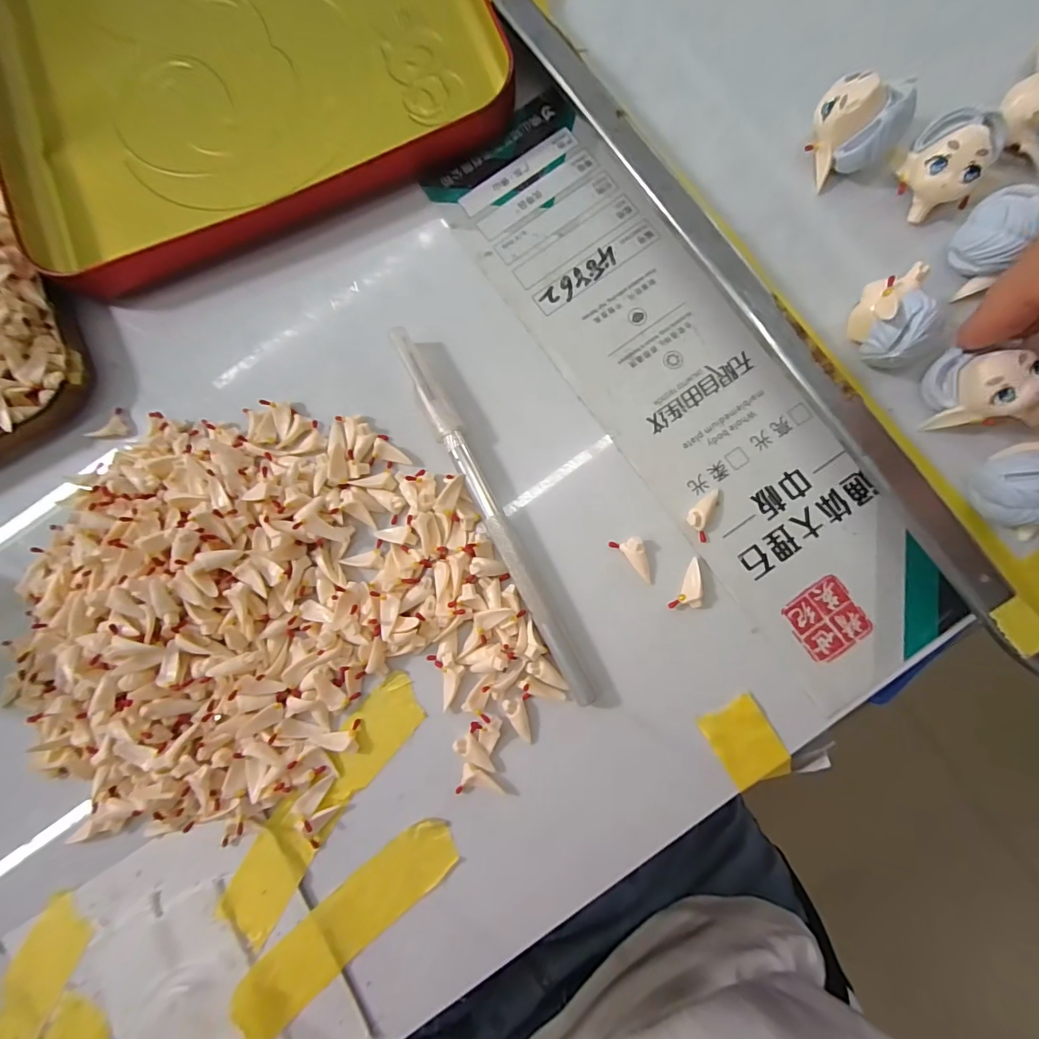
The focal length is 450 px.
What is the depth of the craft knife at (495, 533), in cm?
15.8
